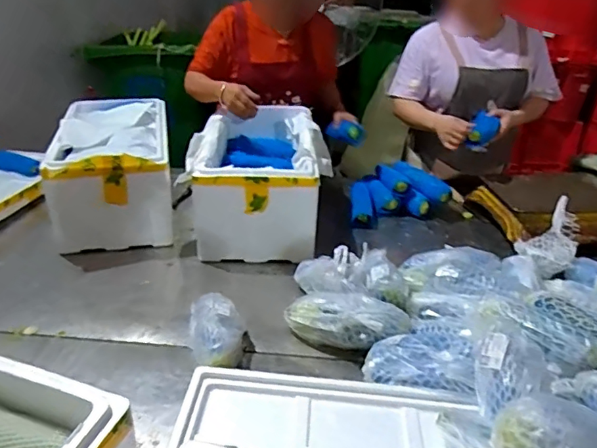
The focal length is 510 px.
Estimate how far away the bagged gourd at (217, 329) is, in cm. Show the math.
Edges: (217, 292), (217, 367)
Real size ≈ 14.2 cm
Apparent size = 367 - 292 = 75 px
Distance from the camera = focal length × real size / apparent size = 510 × 14.2 / 75 = 96.6 cm
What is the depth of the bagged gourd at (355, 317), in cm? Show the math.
Edges: (284, 318), (412, 324)
Real size ≈ 25.1 cm
Apparent size = √((412 - 284)² + (324 - 318)²) = 128 px
Distance from the camera = focal length × real size / apparent size = 510 × 25.1 / 128 = 100.0 cm
